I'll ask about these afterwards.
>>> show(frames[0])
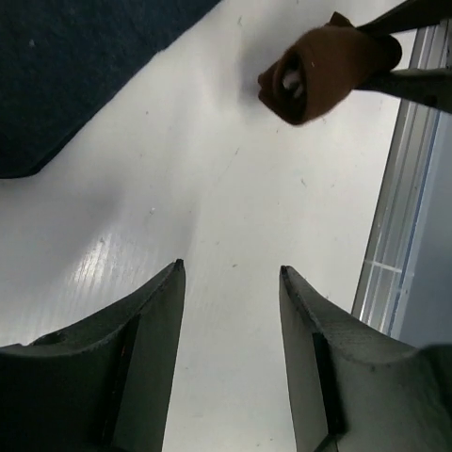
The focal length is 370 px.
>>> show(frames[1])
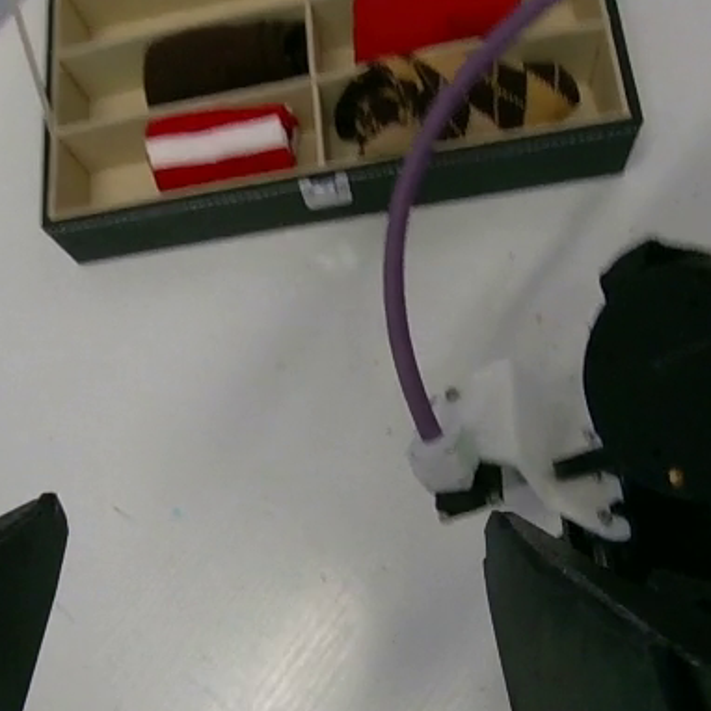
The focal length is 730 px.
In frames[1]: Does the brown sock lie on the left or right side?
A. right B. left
B

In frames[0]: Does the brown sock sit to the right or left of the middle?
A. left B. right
B

